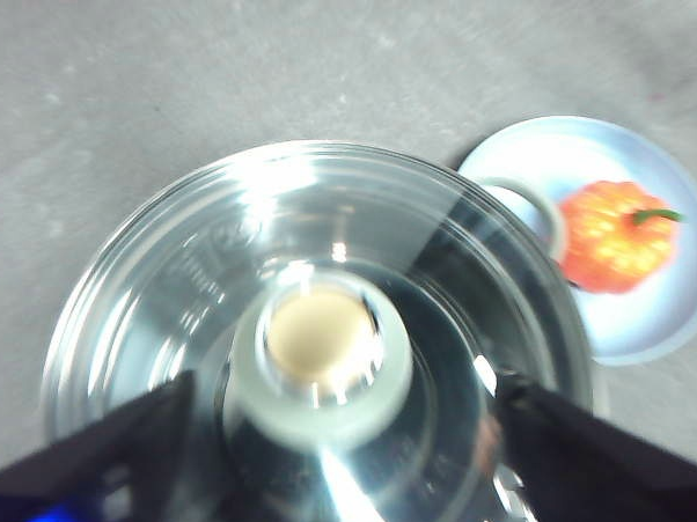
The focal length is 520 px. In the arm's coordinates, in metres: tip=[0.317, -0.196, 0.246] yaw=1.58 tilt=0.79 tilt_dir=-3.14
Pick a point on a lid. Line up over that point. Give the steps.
Lid: pixel (176, 301)
Going straight down, the gripper lands at: (345, 425)
Gap right in the image ≈ -0.092 m
Gap up in the image ≈ 0.079 m
Image right, in the arm's axes = (cos(yaw), sin(yaw)) = (cos(1.58), sin(1.58)) = (-0.009, 1.000)
Image up, in the arm's axes = (-sin(yaw), cos(yaw)) = (-1.000, -0.009)
Move = gap right × image right + gap up × image up = -0.092 × (-0.009, 1.000) + 0.079 × (-1.000, -0.009) = (-0.078, -0.093) m
Goal = tip + move = (0.317, -0.196) + (-0.078, -0.093) = (0.239, -0.289) m
Distance to move = √((-0.078)² + (-0.093)²) = 0.121 m
Lined up to begin with (within 0.02 m)? 0.121 ≥ 0.02, so no
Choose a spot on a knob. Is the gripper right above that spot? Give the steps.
Knob: pixel (317, 362)
Going straight down, the gripper lands at: (345, 425)
Gap right in the image ≈ -0.010 m
Gap up in the image ≈ 0.018 m
Image right, in the arm's axes = (cos(yaw), sin(yaw)) = (cos(1.58), sin(1.58)) = (-0.009, 1.000)
Image up, in the arm's axes = (-sin(yaw), cos(yaw)) = (-1.000, -0.009)
Move = gap right × image right + gap up × image up = -0.010 × (-0.009, 1.000) + 0.018 × (-1.000, -0.009) = (-0.018, -0.010) m
Goal = tip + move = (0.317, -0.196) + (-0.018, -0.010) = (0.299, -0.206) m
Distance to move = √((-0.018)² + (-0.010)²) = 0.021 m
Lined up (within 0.02 m)? 0.021 ≥ 0.02, so no
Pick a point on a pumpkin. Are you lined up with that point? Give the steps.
Pumpkin: pixel (618, 236)
Going straight down, the gripper lands at: (345, 425)
Gap right in the image ≈ 0.180 m
Gap up in the image ≈ 0.137 m
Image right, in the arm's axes = (cos(yaw), sin(yaw)) = (cos(1.58), sin(1.58)) = (-0.009, 1.000)
Image up, in the arm's axes = (-sin(yaw), cos(yaw)) = (-1.000, -0.009)
Move = gap right × image right + gap up × image up = 0.180 × (-0.009, 1.000) + 0.137 × (-1.000, -0.009) = (-0.139, 0.179) m
Goal = tip + move = (0.317, -0.196) + (-0.139, 0.179) = (0.178, -0.017) m
Distance to move = √((-0.139)² + 0.179²) = 0.227 m
Lined up (within 0.02 m)? 0.227 ≥ 0.02, so no
